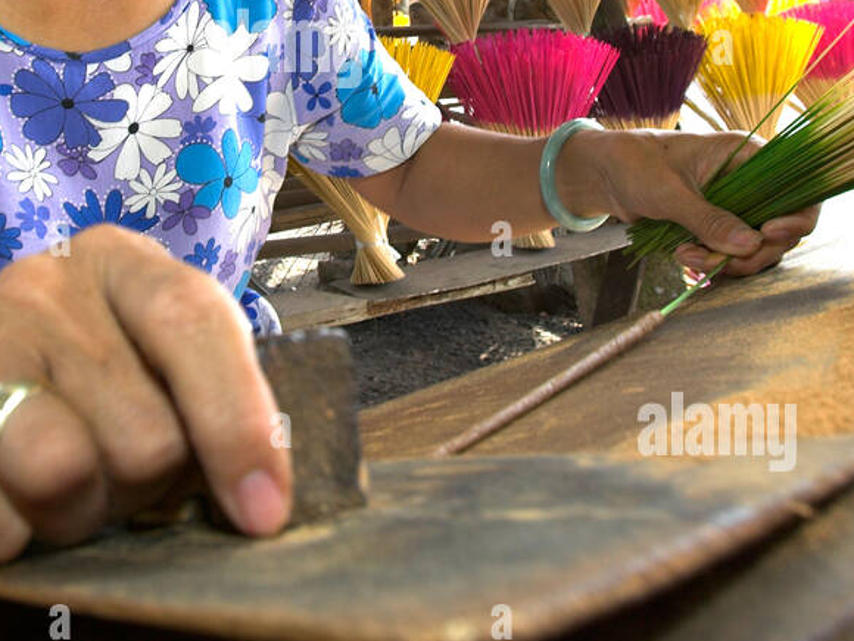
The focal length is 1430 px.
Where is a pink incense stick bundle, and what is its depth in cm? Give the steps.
Position in the image: (530, 84)
Edge pixels: (514, 246), (561, 30)
Size in the image = √((561 − 514)² + (246 − 30)²) = 221 px
Actual size ≈ 21.3 cm
Distance from the camera = focal length × actual size ÷ size in the image = 1430 × 21.3 ÷ 221 = 137.8 cm
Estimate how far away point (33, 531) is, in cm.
48.4
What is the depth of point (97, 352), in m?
0.490
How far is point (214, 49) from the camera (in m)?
0.933
